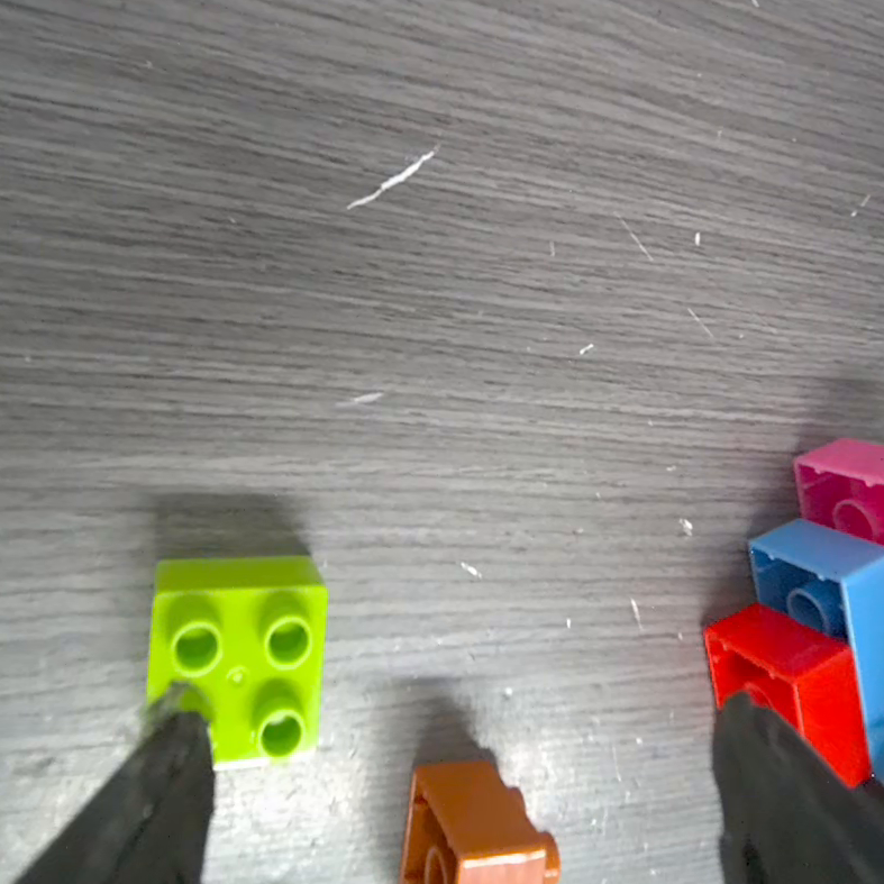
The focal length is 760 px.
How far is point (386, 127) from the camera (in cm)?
16.7
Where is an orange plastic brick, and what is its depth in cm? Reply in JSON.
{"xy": [476, 872], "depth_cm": 14.1}
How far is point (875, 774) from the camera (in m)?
0.17
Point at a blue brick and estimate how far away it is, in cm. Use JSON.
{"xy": [829, 576], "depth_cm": 17.5}
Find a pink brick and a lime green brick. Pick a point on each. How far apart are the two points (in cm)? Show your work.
Pink brick: at (874, 492), depth: about 18.5 cm
Lime green brick: at (237, 614), depth: about 13.5 cm
Gap in the image plane: about 14.3 cm
Depth gap = 18.5 - 13.5 = 5.0 cm
Distance = sqrt(gap in the image plane^2 + depth gap^2) = sqrt(14.3^2 + 5.0^2) = 15.1 cm
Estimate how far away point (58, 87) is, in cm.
14.4
